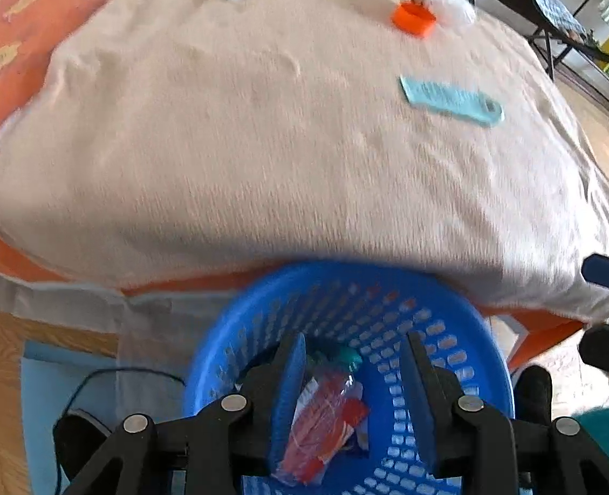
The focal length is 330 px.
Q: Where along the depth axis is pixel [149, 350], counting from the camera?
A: 41.2 cm
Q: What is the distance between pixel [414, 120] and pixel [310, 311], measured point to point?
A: 19.7 cm
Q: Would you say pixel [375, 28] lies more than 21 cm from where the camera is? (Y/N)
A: Y
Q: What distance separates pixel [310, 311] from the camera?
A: 31.9 cm
